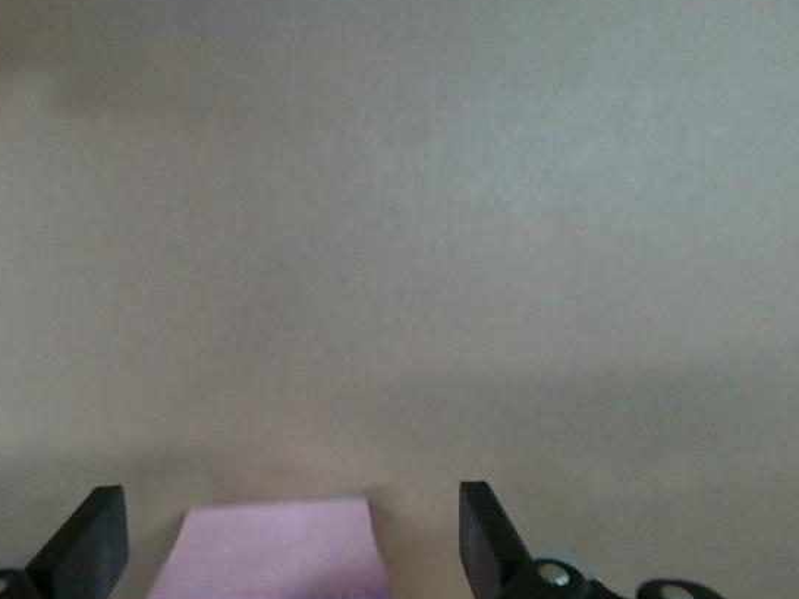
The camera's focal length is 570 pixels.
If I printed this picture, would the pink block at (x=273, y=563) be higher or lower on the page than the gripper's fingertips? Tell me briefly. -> In the picture, the pink block at (x=273, y=563) appears lower than the gripper's fingertips.
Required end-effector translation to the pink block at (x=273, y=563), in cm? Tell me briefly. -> 0.6 cm left, 1.8 cm down and 0.7 cm back in the gripper frame.
